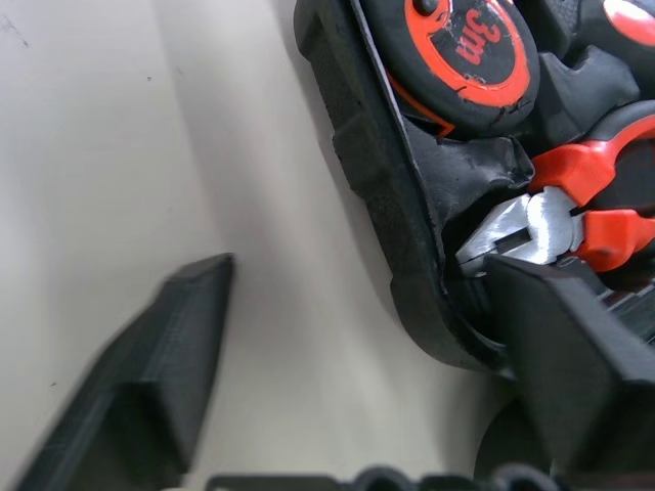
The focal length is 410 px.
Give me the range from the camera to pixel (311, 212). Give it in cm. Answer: 11.4
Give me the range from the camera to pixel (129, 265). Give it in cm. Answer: 9.3
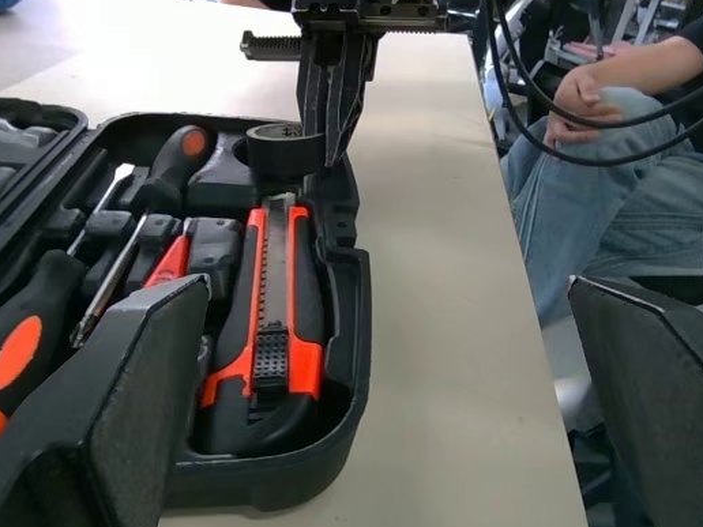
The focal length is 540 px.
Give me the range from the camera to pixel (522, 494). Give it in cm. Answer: 16.9
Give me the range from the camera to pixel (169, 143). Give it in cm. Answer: 29.5
